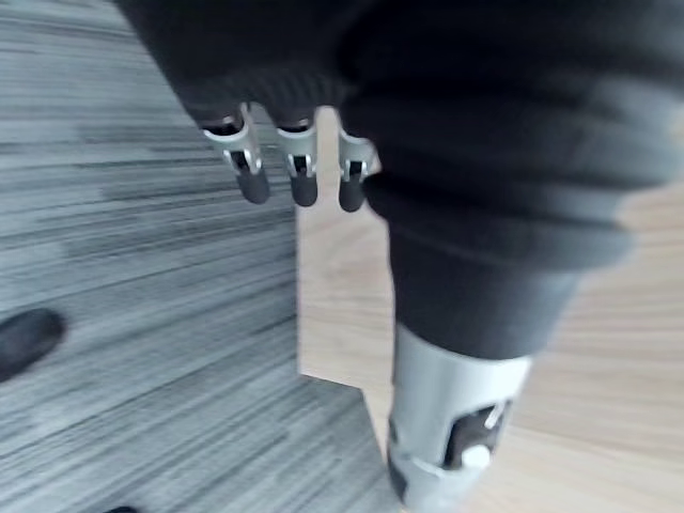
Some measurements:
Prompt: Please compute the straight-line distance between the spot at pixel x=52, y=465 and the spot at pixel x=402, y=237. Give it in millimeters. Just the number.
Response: 614

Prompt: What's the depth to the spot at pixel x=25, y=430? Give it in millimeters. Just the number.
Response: 417

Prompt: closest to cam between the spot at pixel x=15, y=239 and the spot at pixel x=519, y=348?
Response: spot at pixel x=519, y=348

